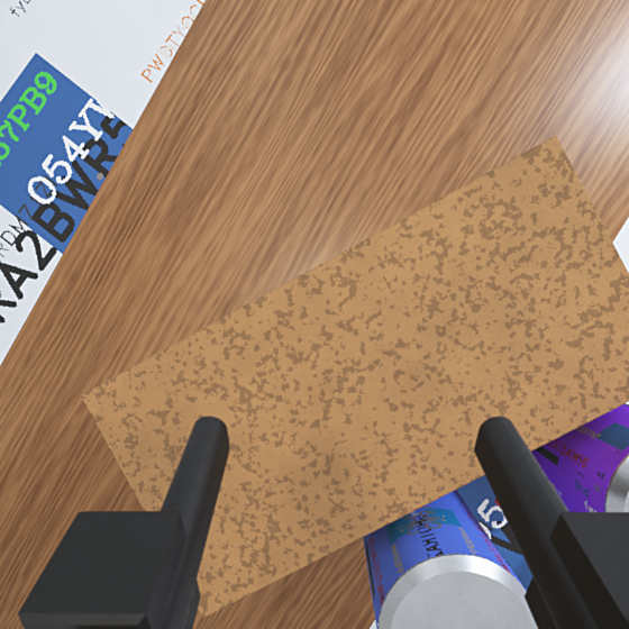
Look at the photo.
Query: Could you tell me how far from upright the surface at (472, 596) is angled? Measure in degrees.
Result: 90°.
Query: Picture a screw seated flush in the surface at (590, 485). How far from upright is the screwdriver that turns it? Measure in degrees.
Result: 90°.
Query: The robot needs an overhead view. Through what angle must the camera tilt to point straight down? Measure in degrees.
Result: 3°.
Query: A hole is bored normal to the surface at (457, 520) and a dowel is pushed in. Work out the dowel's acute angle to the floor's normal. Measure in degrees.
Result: 90°.
